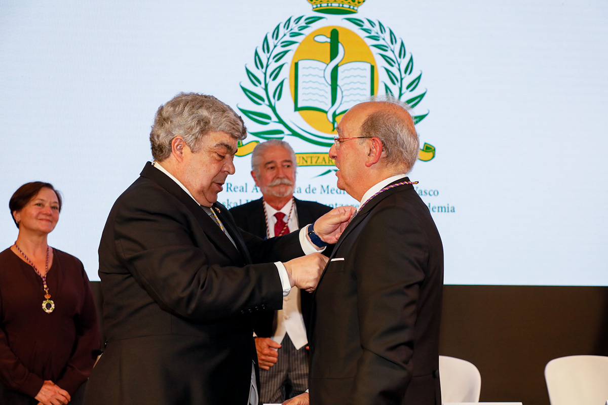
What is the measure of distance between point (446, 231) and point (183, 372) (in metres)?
2.85

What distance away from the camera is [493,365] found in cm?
430

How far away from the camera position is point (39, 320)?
10.5 feet

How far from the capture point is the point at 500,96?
4.16m

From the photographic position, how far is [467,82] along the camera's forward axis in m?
4.14

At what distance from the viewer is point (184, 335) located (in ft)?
5.58

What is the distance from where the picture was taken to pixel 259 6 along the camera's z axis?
410 cm

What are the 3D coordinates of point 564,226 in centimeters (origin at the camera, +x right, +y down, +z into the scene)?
(210, 19, 414)

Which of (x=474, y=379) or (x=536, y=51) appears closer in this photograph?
(x=474, y=379)

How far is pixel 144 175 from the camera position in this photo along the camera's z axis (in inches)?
73.2

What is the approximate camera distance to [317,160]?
409 centimetres

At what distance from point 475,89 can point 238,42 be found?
1.94m

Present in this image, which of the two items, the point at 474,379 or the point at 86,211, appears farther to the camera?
the point at 86,211

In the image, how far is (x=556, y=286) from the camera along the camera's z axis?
421 centimetres

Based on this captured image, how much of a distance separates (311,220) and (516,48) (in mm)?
2271

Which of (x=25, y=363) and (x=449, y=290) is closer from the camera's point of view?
(x=25, y=363)

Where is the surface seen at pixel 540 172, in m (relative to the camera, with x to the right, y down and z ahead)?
(1.91, -0.24, 4.14)

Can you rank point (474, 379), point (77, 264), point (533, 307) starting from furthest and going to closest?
1. point (533, 307)
2. point (77, 264)
3. point (474, 379)

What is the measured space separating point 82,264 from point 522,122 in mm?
3587

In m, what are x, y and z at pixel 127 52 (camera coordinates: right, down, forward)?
(-1.39, -1.18, 4.05)

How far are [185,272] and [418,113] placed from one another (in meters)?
2.98

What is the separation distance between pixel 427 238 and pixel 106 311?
113cm

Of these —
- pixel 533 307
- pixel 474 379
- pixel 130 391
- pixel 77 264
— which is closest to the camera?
pixel 130 391
